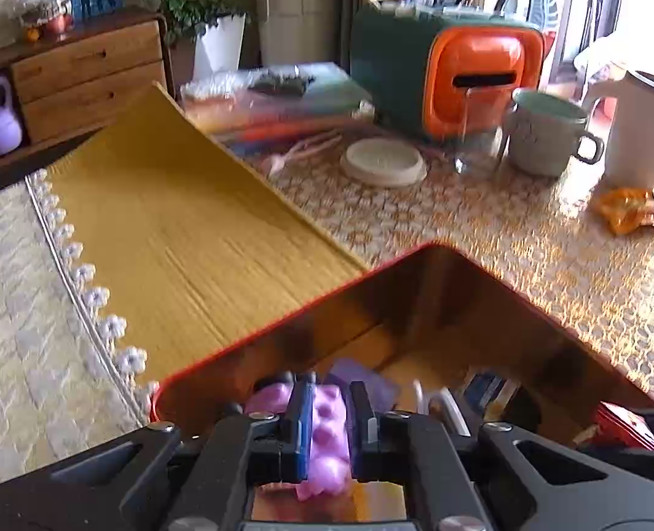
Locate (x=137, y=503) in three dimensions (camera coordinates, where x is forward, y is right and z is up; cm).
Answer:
(6.6, -3.2, -4.0)

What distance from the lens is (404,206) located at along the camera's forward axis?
1.309 ft

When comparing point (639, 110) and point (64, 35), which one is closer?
point (639, 110)

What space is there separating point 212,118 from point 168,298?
217 millimetres

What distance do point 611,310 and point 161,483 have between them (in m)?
0.340

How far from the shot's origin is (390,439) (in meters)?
0.094

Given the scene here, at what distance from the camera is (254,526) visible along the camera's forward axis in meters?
0.059

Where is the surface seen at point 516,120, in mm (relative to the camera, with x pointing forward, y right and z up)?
(429, 193, 150)

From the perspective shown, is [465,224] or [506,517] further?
[465,224]

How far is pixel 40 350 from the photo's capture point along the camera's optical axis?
0.873 feet

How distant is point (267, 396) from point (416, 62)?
1.182ft

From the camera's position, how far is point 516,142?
1.452 ft

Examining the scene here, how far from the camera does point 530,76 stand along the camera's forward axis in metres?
0.472

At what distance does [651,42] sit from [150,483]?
9.524ft

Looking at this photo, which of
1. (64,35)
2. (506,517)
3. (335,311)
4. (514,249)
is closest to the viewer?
(506,517)

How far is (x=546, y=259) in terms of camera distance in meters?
0.349

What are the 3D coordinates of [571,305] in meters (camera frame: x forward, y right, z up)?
(0.309, 0.183, -0.029)

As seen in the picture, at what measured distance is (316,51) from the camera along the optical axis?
1.561 m

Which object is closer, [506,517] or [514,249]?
[506,517]

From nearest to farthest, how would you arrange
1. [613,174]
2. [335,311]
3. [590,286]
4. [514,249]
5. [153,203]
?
[335,311] < [590,286] < [514,249] < [153,203] < [613,174]

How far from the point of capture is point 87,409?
236 mm

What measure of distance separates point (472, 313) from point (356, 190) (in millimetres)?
198

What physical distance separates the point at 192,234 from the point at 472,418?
256 millimetres
